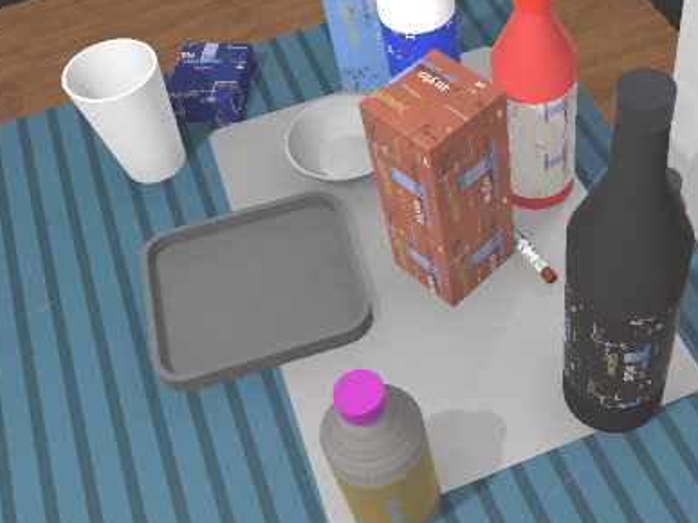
Comparing the box near (211, 82) with the bottle near (538, 94), the nearer to the camera is the bottle.
From point (570, 109) to point (244, 20) it is 175.4 centimetres.
The camera depth at point (383, 451) is 53.6 centimetres.
Of point (680, 157) and point (186, 372), the one in front from the camera's view is point (186, 372).
Of point (251, 323) and point (321, 62), the one in front from the camera's view is point (251, 323).
